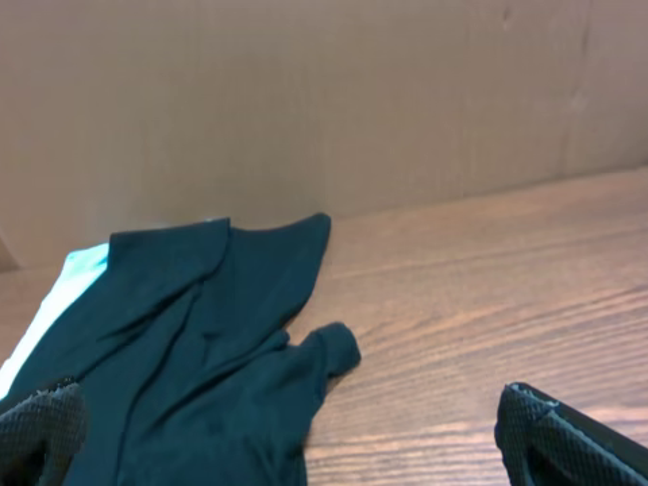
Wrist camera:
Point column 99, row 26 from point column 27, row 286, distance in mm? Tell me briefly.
Point column 27, row 286 lies at a distance from point column 99, row 26 of about 365 mm.
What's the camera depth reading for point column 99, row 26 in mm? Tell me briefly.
The estimated depth of point column 99, row 26 from the camera is 471 mm.
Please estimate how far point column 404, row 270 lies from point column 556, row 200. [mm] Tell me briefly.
Going straight from point column 404, row 270 to point column 556, row 200 covers 240 mm.
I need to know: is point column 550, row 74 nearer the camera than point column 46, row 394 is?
No
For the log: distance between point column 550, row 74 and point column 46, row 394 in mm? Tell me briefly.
Measured point to point, point column 550, row 74 and point column 46, row 394 are 627 mm apart.
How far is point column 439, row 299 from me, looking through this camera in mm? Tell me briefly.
Point column 439, row 299 lies at roughly 429 mm from the camera.
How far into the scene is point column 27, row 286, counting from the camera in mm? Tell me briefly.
In camera coordinates, point column 27, row 286 has a depth of 585 mm.
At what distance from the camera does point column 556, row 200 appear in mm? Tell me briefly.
Point column 556, row 200 appears at a camera distance of 574 mm.
